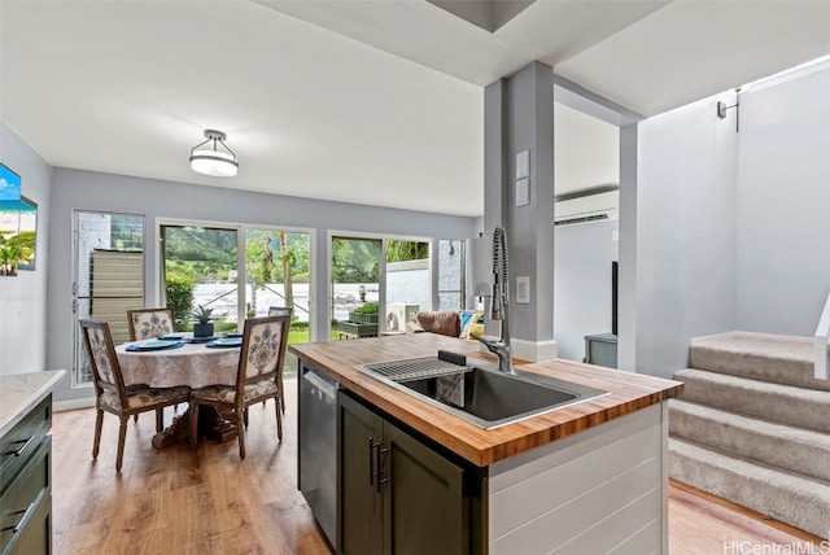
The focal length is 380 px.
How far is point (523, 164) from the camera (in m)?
1.886
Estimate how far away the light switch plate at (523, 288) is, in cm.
187.3
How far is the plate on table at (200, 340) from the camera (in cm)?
309.4
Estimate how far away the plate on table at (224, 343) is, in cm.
289.6
